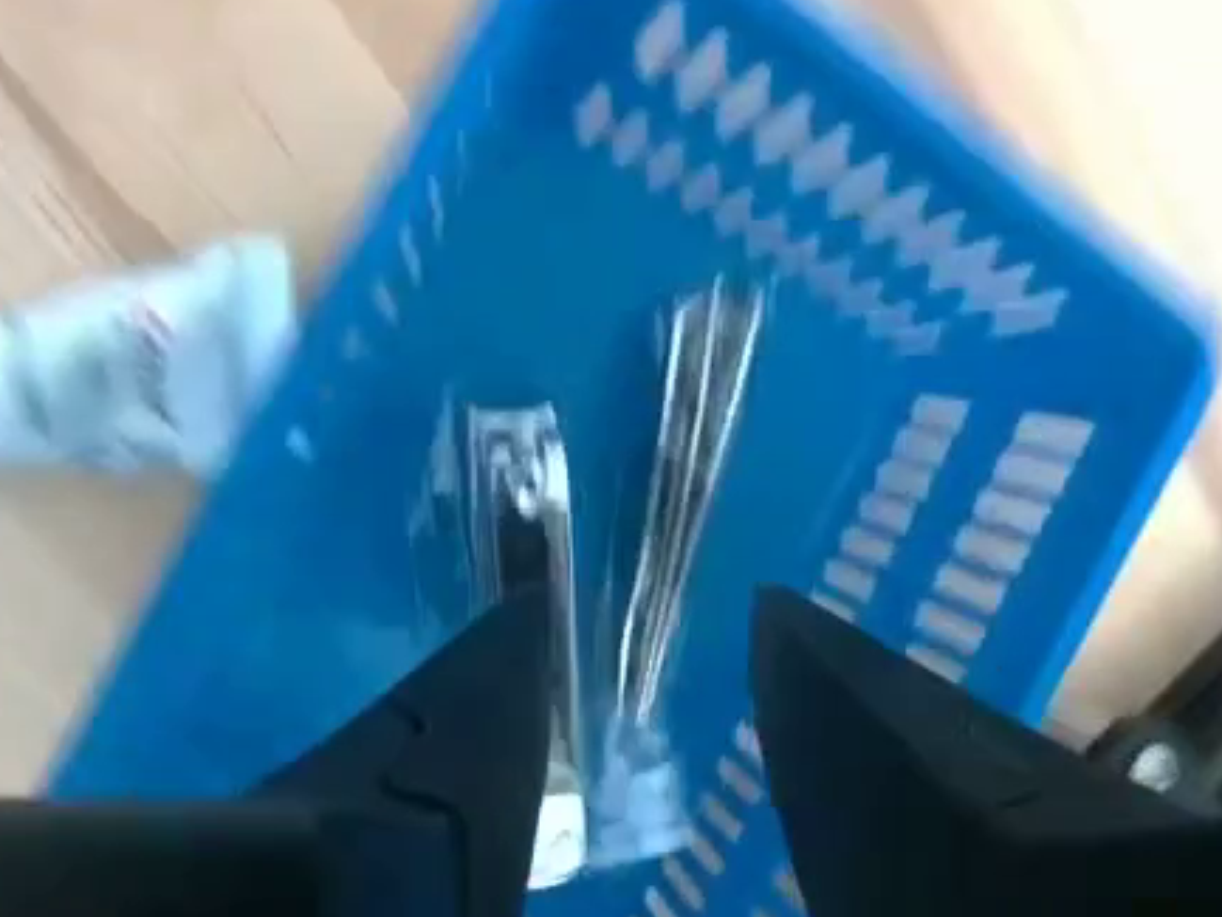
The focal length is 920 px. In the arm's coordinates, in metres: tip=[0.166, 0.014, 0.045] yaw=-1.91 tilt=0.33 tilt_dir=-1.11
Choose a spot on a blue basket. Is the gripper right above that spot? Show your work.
Blue basket: pixel (932, 269)
Where the gripper would land: (573, 533)
Offset right in the picture: about 0.052 m
Offset up in the picture: about 0.044 m
Picture right, in the arm's axes = (cos(yaw), sin(yaw)) = (cos(-1.91), sin(-1.91)) = (-0.333, -0.943)
Picture up, in the arm's axes = (-sin(yaw), cos(yaw)) = (0.943, -0.333)
Move = offset right * picture right + offset up * picture up = 0.052 * (-0.333, -0.943) + 0.044 * (0.943, -0.333) = (0.024, -0.064) m
New position = tip + move = (0.166, 0.014) + (0.024, -0.064) = (0.190, -0.050) m
Distance to move = sqrt(0.024^2 + (-0.064)^2) = 0.068 m
Lined up (within 0.02 m)? 0.068 >= 0.02, so no
